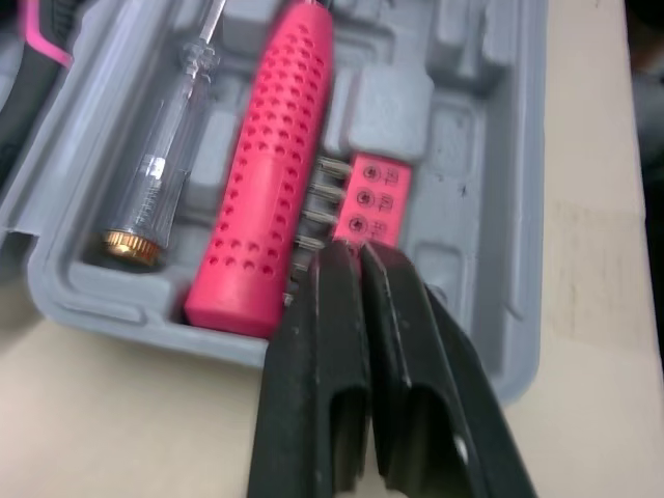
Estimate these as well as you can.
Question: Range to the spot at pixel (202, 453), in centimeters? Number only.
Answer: 9.7

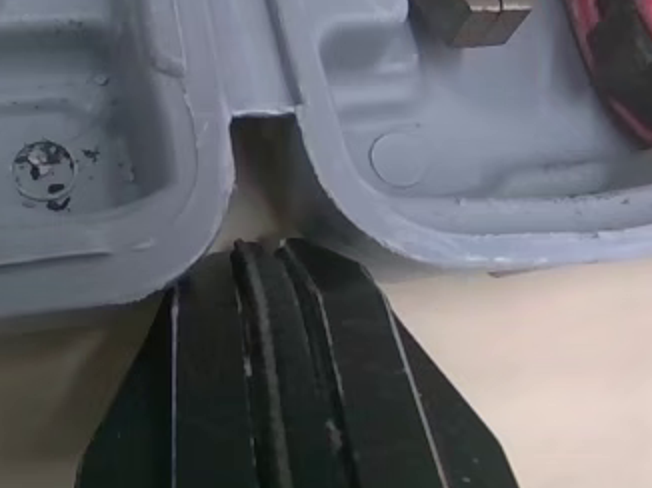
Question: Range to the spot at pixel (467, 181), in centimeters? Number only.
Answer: 10.8

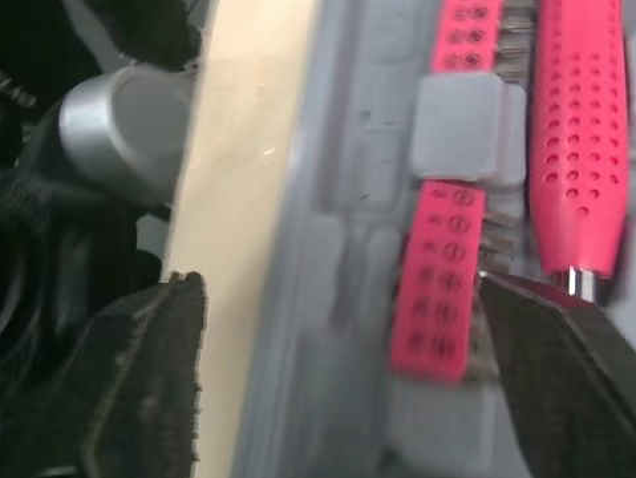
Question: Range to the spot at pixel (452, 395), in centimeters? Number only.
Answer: 11.8

